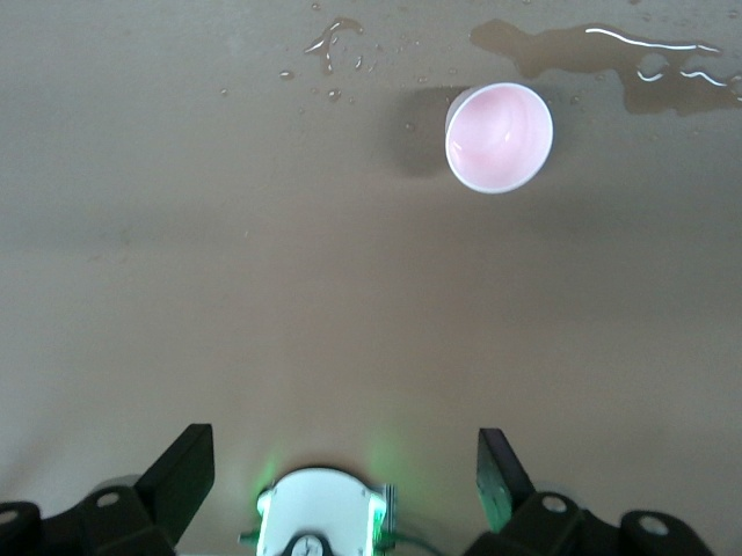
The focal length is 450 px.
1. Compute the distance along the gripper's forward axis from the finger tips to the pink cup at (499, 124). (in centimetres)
It's 23.7 cm.
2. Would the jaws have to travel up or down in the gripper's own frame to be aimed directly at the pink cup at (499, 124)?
In gripper coordinates, pointing straight at the pink cup at (499, 124) requires the gripper to move up.
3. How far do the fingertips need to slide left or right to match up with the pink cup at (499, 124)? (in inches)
Roughly 4.6 in right for the pink cup at (499, 124).
